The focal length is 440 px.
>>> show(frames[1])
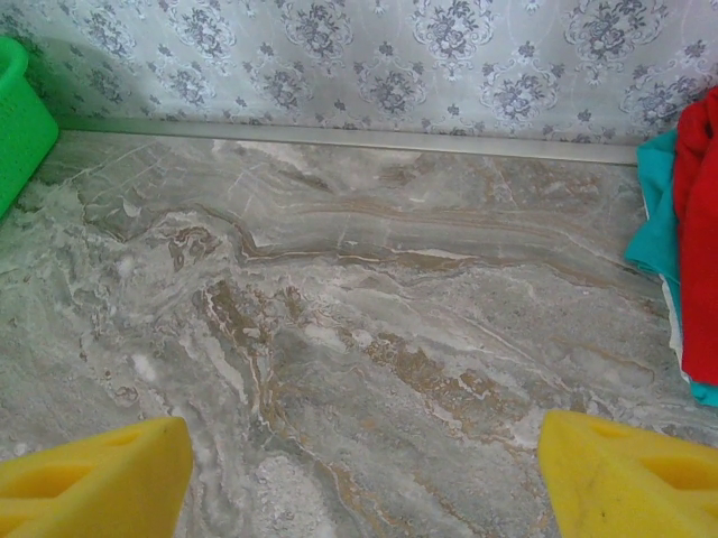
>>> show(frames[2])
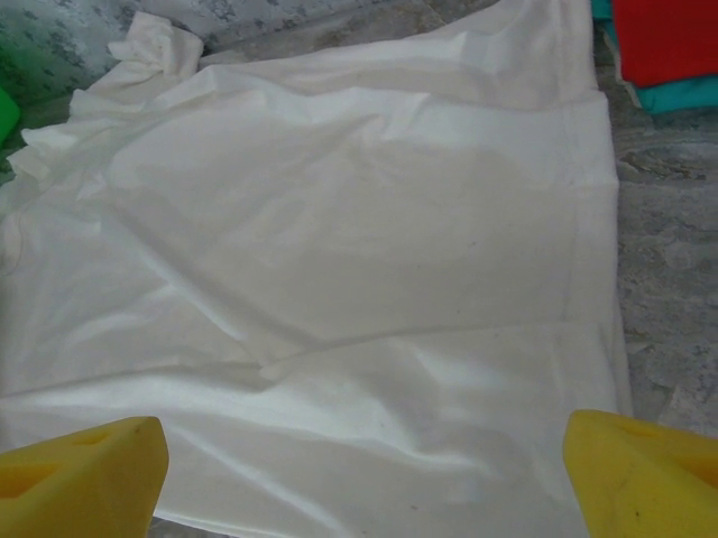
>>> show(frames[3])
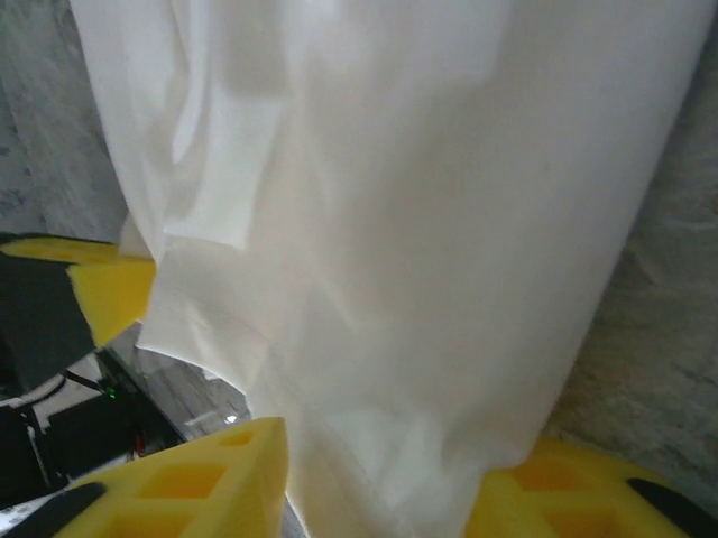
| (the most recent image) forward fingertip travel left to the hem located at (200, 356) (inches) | 1.9 |
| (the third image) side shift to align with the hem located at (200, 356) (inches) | left: 2.1 |
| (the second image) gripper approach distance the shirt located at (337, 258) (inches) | 7.5 |
